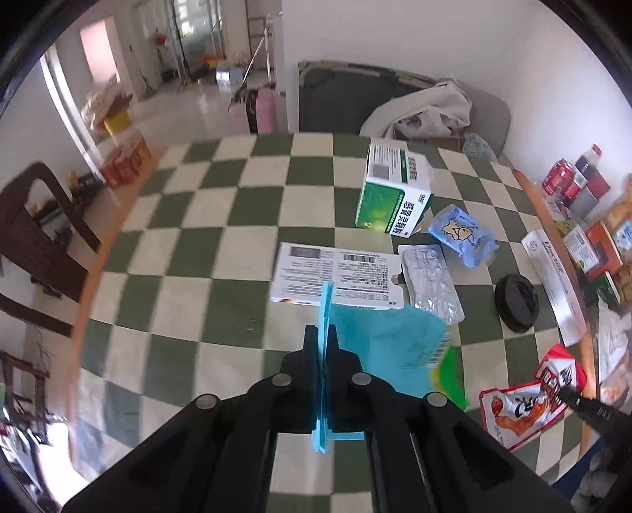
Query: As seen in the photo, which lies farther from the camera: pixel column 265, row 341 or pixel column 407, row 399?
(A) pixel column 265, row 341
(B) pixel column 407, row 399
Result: (A) pixel column 265, row 341
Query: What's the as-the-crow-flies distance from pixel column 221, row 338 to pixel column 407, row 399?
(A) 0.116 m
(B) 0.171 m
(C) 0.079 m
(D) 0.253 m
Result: (D) 0.253 m
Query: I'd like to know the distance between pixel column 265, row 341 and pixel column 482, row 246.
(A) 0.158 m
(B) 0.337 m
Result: (B) 0.337 m
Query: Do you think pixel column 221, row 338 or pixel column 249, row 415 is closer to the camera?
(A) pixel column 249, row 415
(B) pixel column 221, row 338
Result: (A) pixel column 249, row 415
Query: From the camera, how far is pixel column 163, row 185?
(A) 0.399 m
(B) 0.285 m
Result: (A) 0.399 m
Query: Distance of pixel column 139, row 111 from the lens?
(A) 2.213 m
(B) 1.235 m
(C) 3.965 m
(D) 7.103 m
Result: (A) 2.213 m
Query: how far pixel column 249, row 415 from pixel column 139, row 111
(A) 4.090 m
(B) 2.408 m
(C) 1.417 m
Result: (A) 4.090 m
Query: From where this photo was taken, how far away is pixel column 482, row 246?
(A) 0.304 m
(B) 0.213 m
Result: (A) 0.304 m
